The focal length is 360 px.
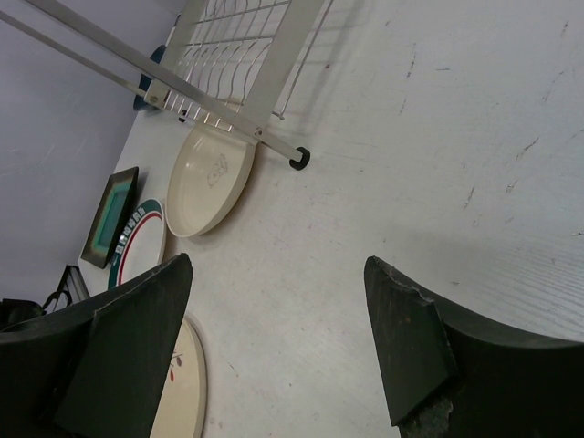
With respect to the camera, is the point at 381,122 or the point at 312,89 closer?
the point at 381,122

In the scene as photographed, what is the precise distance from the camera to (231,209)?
44.0cm

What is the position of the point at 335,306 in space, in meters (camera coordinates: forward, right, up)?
(0.283, 0.034, -0.065)

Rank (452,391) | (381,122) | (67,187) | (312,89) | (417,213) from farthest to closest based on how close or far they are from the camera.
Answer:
(67,187), (312,89), (381,122), (417,213), (452,391)

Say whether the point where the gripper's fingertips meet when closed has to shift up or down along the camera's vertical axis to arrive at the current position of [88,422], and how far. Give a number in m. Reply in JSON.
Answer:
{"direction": "down", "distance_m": 0.026}

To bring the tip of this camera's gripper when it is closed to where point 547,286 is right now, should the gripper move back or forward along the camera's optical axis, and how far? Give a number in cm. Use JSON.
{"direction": "forward", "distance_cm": 3.6}

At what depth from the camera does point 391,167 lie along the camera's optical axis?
0.283 m

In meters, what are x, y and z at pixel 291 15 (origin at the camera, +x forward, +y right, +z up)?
(0.322, -0.001, 0.190)

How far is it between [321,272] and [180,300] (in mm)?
183

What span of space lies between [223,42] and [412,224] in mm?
529

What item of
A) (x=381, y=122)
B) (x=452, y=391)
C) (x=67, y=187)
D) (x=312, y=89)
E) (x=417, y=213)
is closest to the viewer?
(x=452, y=391)

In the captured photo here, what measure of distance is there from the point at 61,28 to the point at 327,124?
2.717ft

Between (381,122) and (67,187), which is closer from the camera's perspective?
(381,122)

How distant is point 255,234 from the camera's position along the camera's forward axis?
389 millimetres

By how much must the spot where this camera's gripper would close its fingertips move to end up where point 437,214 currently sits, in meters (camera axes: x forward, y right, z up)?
(0.094, 0.105, 0.023)

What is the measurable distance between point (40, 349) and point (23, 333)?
0.48 inches

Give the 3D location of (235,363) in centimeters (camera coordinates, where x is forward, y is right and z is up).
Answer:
(34.9, -5.5, -13.6)

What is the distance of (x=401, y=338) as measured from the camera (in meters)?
0.101

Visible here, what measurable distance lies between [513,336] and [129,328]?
0.292ft

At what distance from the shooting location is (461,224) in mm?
229

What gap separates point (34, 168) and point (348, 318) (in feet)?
3.021

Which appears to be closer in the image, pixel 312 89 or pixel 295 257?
pixel 295 257

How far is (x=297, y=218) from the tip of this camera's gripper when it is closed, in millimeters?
198

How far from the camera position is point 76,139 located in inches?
35.51

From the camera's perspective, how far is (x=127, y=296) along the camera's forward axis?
9.7cm

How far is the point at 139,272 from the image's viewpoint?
0.582m

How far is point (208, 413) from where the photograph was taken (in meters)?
0.358
